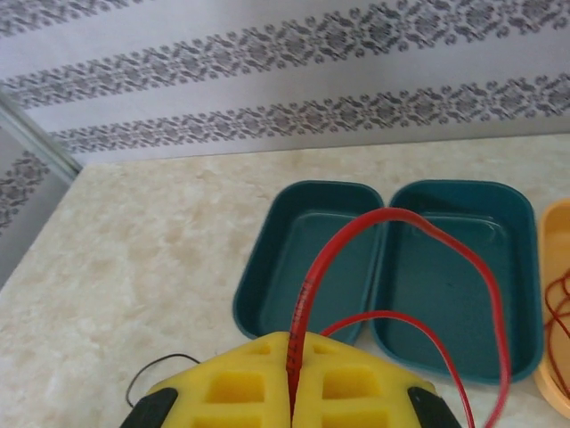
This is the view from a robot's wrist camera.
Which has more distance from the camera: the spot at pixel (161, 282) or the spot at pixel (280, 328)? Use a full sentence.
Between the spot at pixel (280, 328) and the spot at pixel (161, 282), the object deeper in the scene is the spot at pixel (161, 282).
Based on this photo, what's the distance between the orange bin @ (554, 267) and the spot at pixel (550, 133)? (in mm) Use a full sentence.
The estimated distance from the spot at pixel (550, 133) to the orange bin @ (554, 267) is 240 mm.
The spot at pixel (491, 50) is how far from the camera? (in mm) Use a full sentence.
From where the picture was taken, the spot at pixel (491, 50) is about 456 mm away.
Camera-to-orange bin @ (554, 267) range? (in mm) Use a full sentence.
Along the camera's viewing axis, the orange bin @ (554, 267) is 419 mm out.
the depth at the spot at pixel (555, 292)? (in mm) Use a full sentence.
The camera is separated from the spot at pixel (555, 292) by 403 mm.
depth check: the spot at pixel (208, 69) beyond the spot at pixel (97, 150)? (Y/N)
N
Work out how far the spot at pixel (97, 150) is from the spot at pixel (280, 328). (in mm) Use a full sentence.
Between the spot at pixel (97, 150) and the spot at pixel (280, 328), the distance is 618 mm.
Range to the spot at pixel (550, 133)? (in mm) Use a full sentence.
The distance between the lens and the spot at pixel (550, 133) is 536 mm.
